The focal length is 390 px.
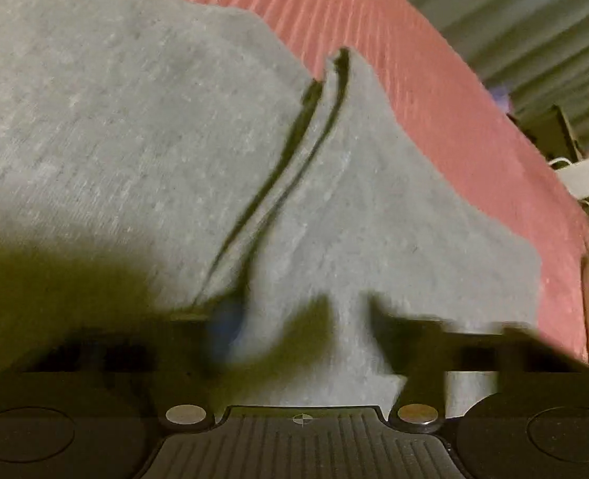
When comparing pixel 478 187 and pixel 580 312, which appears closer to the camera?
pixel 478 187

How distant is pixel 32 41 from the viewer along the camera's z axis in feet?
0.414

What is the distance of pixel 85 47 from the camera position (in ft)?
0.470

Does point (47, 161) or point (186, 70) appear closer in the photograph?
point (47, 161)

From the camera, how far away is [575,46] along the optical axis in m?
0.996

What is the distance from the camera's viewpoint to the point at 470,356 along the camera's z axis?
3.25 inches

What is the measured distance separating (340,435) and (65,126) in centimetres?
14.4

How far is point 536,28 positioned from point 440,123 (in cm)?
104.3

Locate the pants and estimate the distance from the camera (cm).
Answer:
(90, 95), 14.2 cm

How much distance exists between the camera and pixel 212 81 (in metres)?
0.181

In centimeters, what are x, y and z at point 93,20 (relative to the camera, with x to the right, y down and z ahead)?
(-9.7, -10.2, 14.7)

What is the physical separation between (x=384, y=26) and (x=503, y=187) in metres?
0.259

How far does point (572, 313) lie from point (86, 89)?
2.330 feet

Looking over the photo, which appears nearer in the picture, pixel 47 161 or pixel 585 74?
pixel 47 161

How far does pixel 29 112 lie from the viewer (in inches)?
4.82

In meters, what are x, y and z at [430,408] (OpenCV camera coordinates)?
(0.025, 0.032, 0.064)

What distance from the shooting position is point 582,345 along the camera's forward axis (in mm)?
544

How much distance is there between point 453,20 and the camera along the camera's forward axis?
1.036 m
